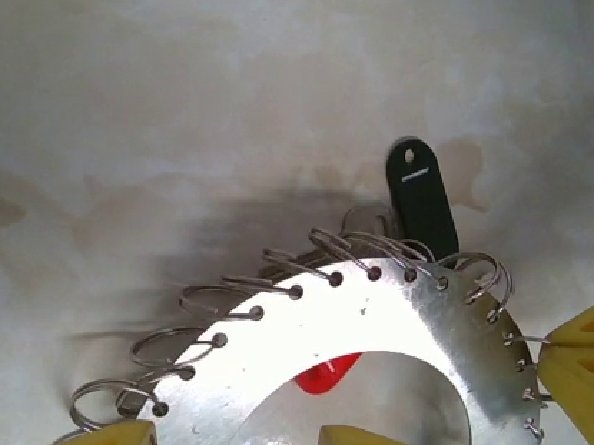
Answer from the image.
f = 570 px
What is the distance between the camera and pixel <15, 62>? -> 12.7 centimeters.
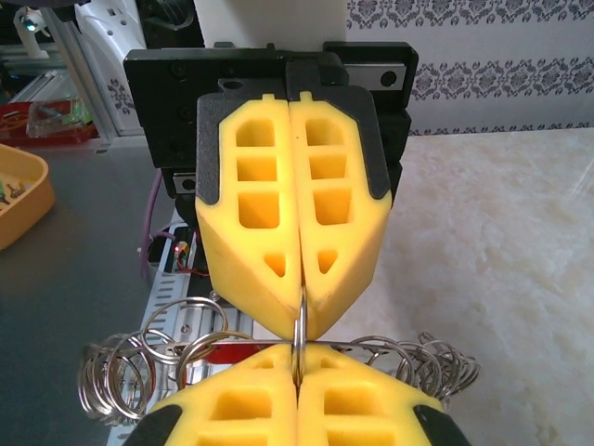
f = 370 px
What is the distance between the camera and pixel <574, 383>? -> 35.9 centimeters.
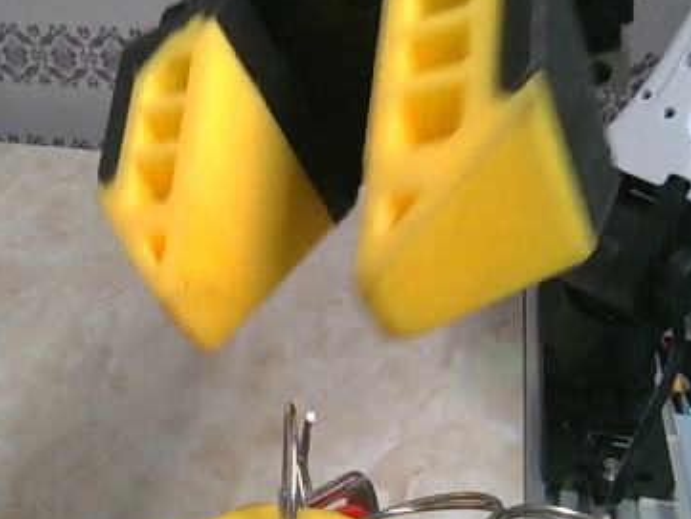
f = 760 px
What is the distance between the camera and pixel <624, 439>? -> 44.9 centimeters.
